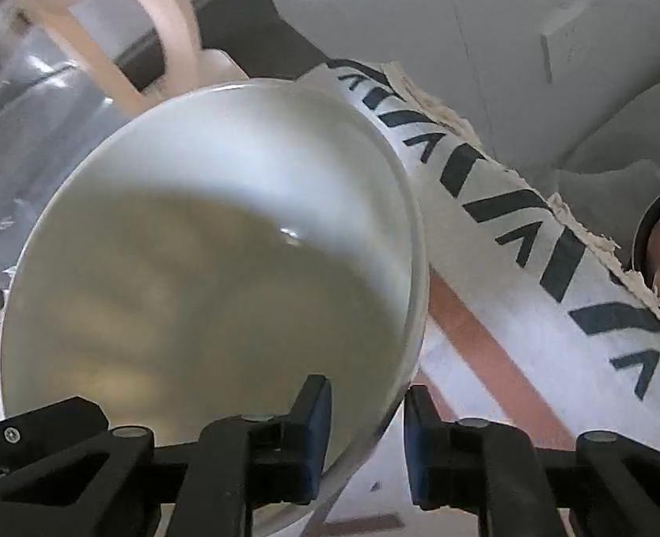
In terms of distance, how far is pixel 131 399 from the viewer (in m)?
0.195

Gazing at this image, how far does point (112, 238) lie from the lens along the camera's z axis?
199 mm

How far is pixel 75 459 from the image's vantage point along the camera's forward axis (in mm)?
81

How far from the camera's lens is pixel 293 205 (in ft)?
0.634

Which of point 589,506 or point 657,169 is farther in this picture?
point 657,169

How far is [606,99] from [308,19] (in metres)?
0.524

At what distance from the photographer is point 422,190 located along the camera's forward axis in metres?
0.300

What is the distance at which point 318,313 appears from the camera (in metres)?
0.190

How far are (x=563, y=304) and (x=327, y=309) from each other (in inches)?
4.36

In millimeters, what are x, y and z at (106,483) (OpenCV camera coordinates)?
(-31, 30, 74)

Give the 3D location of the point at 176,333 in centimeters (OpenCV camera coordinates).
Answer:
(-5.5, 2.3, 20.5)

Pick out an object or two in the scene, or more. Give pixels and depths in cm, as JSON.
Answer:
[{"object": "patterned cloth", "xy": [588, 283], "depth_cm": 23.7}, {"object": "pale bowl", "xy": [208, 276], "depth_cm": 20.7}]

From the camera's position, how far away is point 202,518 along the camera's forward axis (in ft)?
0.218

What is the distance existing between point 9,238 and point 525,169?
688 mm

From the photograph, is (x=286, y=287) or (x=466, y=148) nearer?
(x=286, y=287)

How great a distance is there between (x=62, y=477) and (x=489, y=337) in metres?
0.200

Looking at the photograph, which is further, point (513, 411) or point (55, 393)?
point (513, 411)

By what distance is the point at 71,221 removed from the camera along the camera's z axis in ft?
0.633
